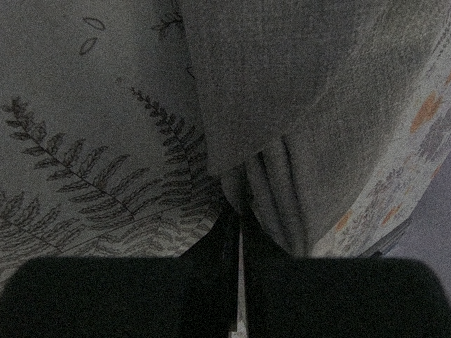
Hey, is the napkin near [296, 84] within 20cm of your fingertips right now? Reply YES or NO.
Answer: YES
